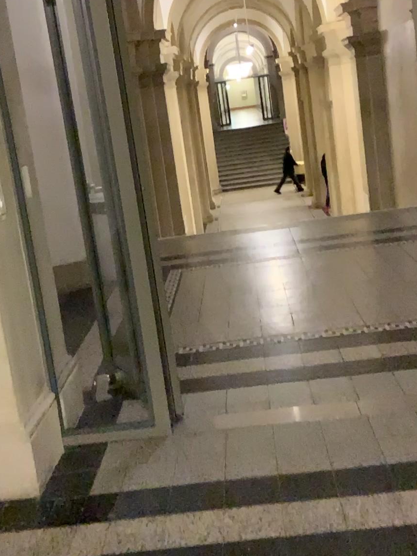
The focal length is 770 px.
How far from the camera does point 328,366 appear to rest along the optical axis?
4.01m

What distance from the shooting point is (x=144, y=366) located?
3475mm

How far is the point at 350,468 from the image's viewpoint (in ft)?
9.61

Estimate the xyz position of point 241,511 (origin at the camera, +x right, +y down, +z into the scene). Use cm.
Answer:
(11, 80, 273)

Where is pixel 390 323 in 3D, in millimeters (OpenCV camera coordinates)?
(1065, 264, 4565)

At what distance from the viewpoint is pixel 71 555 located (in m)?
2.62

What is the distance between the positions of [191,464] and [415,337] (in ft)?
5.63

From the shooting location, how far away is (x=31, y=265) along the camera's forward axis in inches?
128

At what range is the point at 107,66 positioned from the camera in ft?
10.1

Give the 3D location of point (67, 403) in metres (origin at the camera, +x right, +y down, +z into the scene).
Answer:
(-0.63, 0.56, 3.52)

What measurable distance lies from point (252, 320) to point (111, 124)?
7.03 feet

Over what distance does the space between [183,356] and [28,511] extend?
1643 mm

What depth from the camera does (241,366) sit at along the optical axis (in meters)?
4.15

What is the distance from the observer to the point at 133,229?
3475mm

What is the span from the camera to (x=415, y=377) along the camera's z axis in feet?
12.2
